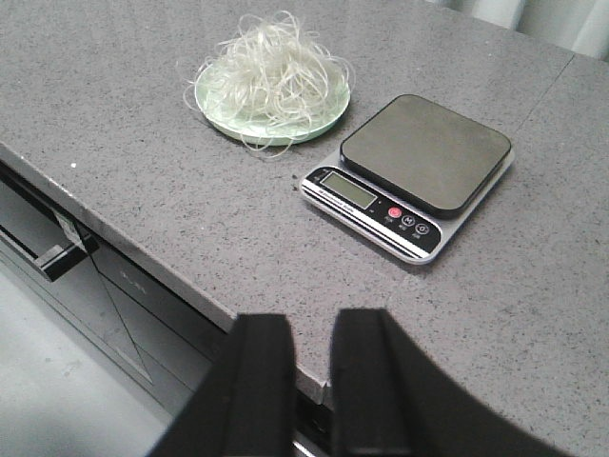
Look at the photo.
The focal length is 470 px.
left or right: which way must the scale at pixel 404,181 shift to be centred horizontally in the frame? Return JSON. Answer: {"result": "left"}
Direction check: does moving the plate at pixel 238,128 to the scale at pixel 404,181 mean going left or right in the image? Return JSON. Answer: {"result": "right"}
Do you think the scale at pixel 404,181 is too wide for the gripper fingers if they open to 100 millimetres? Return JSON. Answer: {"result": true}
